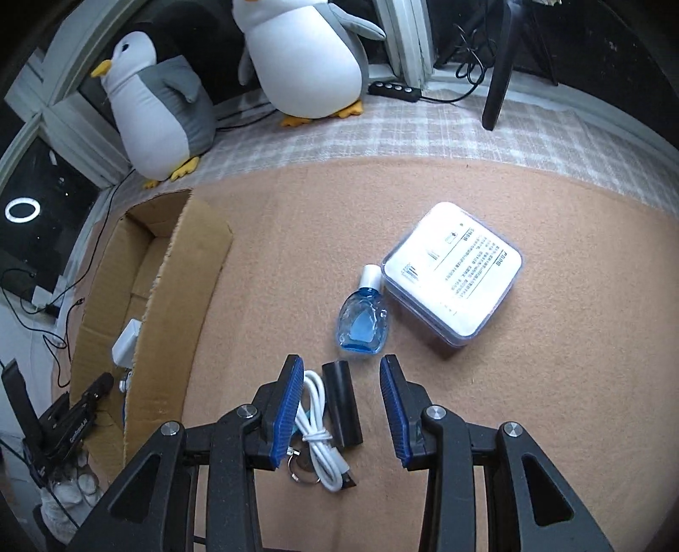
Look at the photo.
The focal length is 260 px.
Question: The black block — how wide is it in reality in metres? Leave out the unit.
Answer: 0.018

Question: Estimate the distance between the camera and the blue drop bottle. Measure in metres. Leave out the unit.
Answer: 0.157

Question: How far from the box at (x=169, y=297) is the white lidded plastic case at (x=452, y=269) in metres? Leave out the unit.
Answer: 0.189

